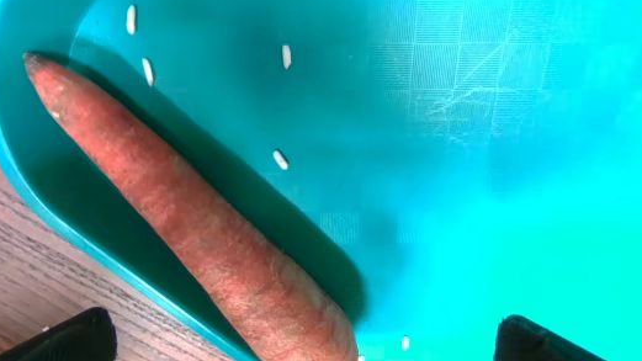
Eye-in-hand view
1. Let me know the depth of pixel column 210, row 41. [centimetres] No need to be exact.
Roughly 11 cm.
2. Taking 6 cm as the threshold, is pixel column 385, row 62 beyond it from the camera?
yep
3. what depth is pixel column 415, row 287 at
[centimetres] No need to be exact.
14 cm, roughly.
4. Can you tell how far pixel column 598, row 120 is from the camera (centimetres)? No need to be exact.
That's 12 cm.
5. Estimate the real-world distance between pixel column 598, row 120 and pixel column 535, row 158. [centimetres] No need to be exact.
About 2 cm.
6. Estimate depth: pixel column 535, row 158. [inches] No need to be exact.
Looks like 5 in.
